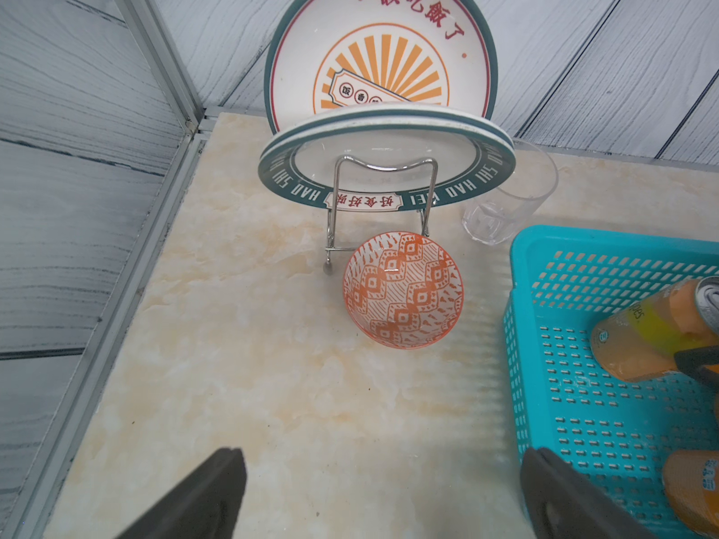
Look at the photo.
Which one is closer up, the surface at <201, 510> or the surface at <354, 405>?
the surface at <201, 510>
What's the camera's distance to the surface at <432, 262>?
around 313 mm
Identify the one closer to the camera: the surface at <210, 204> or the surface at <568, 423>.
the surface at <568, 423>
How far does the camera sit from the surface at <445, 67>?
around 256 mm
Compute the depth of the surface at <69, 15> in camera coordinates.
around 314 mm
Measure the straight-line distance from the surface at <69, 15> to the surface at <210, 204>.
around 190 mm
